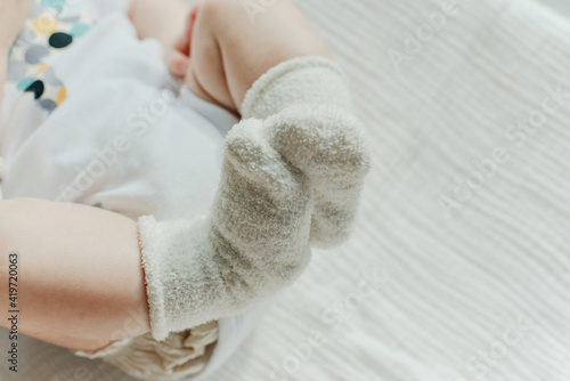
### Let me know the depth of the fuzzy sock cuff at 298,87.
46.4cm

### Is the point at 146,22 in excess of 97cm from the lens? (Y/N)
N

### Find the depth of the point at 53,66.
53.2cm

### Tell me the distance from the viewpoint to the point at 489,177.
60.1cm

### Q: distance between the point at 53,66 and the fuzzy sock cuff at 298,87?
17.0cm

### What depth would a depth sensor at the camera report for the point at 320,311?
57.8cm

### Measure the point at 146,22 to the point at 489,177, straight line.
26.8cm

